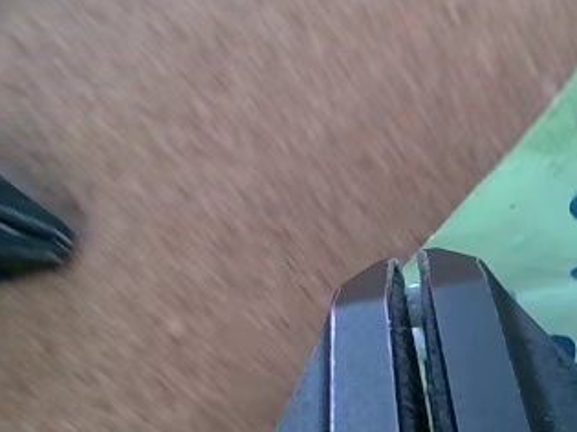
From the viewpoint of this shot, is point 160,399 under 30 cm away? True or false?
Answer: True.
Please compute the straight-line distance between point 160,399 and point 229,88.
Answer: 7.2 cm.
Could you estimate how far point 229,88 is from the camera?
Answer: 16.8 cm.
